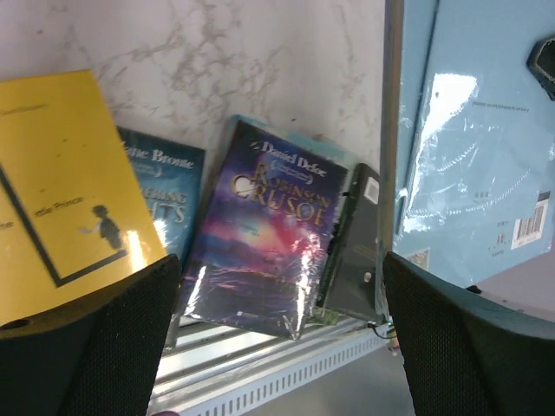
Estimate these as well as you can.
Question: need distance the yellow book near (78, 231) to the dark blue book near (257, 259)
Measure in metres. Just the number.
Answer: 0.176

